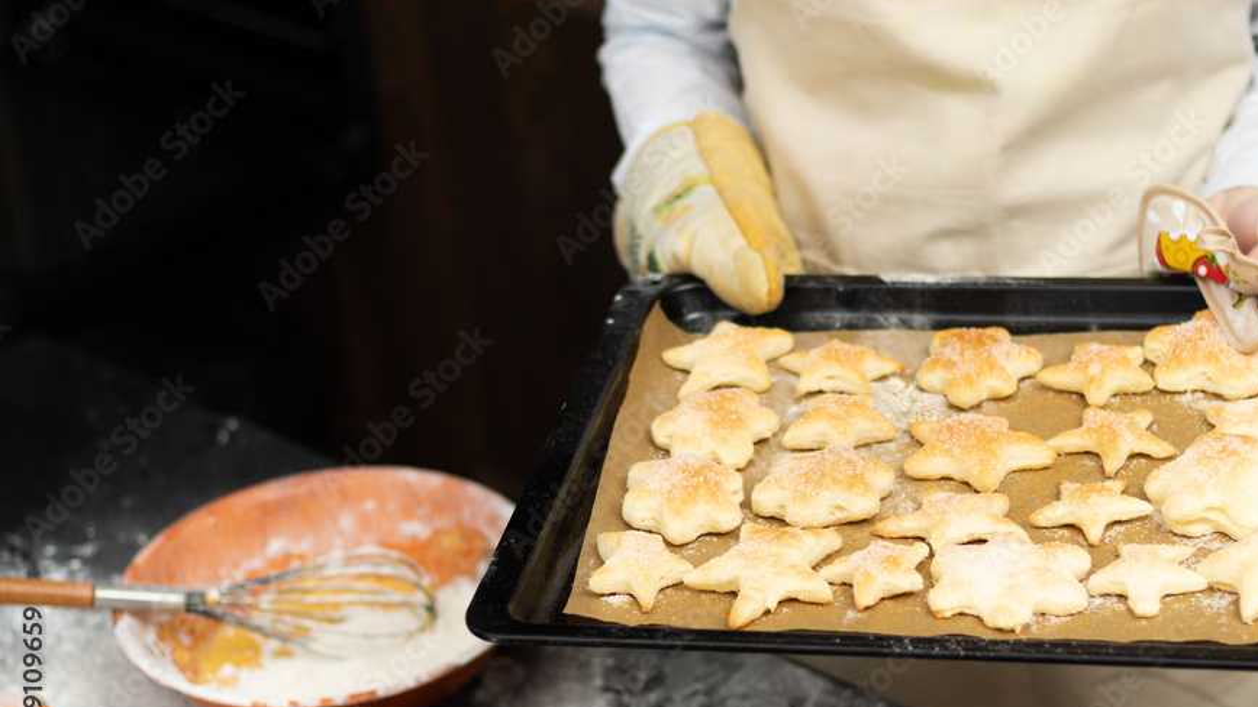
The oven mitt at (706, 213) is how far from the camera in mm?

1170 mm.

How do point (784, 96) and the parchment paper compare, which is closer to the camera?

The parchment paper.

What distance separates the sugar-dusted cookie at (1228, 486) from the camera in mm?

972 mm.

what is distance between the parchment paper at (1016, 487) and the oven mitt at (706, 213)
(Unit: mm)

266 mm.

